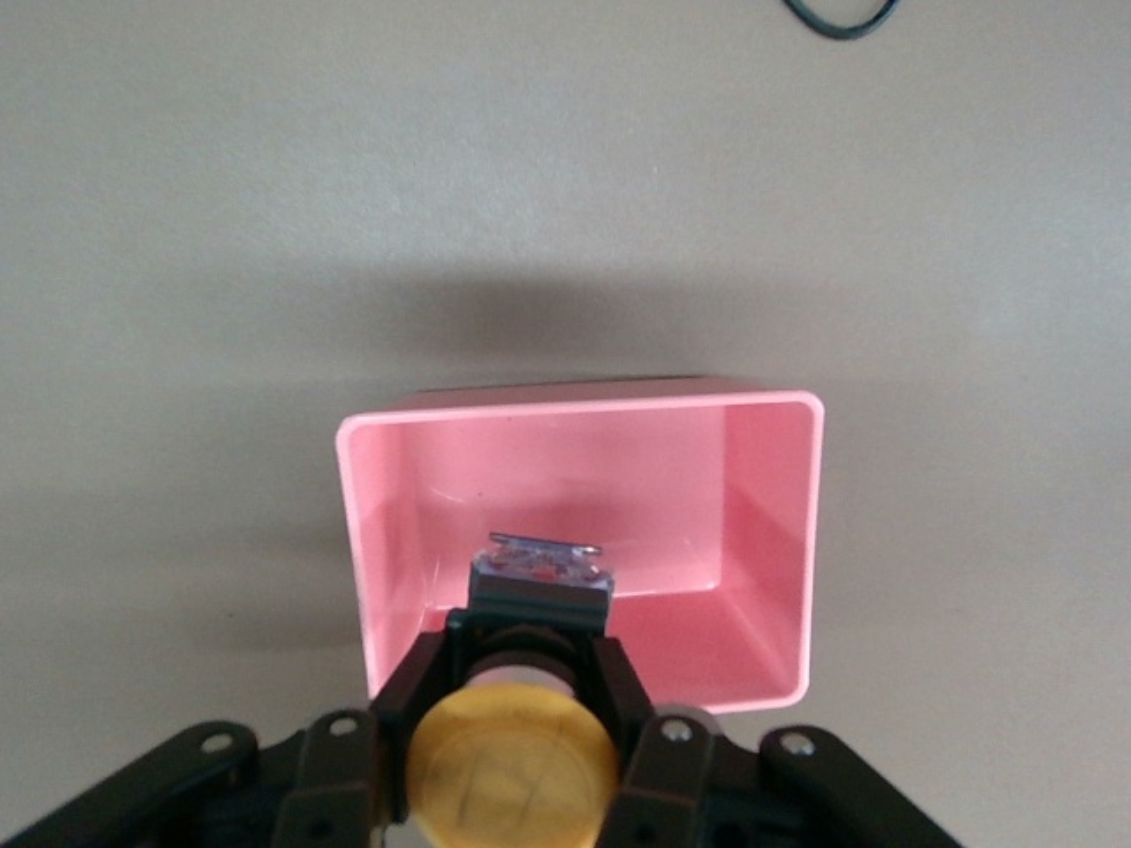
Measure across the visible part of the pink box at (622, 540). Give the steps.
Actual size: about 14.3 cm
Edges: (349, 526), (813, 550)
Apparent size = sqrt((813 - 349)^2 + (550 - 526)^2) = 465 px
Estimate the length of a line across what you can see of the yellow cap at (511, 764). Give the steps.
Actual size: about 3.7 cm
Edges: (407, 764), (617, 764)
Apparent size = 617 - 407 = 210 px
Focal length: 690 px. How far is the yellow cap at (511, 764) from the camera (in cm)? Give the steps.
Depth = focal length * actual size / apparent size = 690 * 3.7 / 210 = 12.2 cm
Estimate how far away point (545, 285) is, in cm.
26.0
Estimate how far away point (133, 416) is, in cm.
25.6
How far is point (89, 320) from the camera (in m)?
0.246
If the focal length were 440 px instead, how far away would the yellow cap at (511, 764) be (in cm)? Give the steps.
Depth = focal length * actual size / apparent size = 440 * 3.7 / 210 = 7.8 cm
